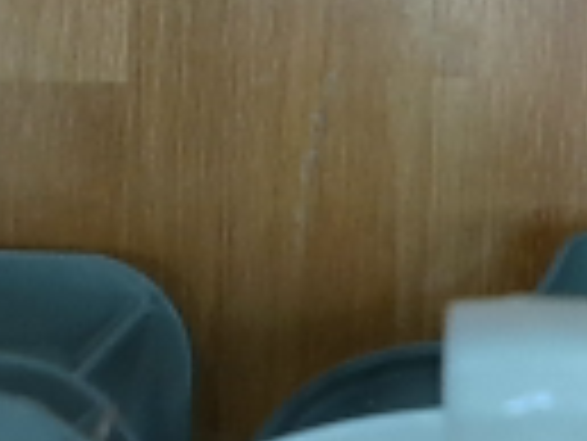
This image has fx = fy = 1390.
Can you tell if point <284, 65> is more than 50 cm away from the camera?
No
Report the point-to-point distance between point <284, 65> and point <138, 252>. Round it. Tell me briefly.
~5 cm
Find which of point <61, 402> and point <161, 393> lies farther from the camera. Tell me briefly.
point <161, 393>
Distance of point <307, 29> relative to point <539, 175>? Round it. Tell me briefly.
Best guess: 6 cm.
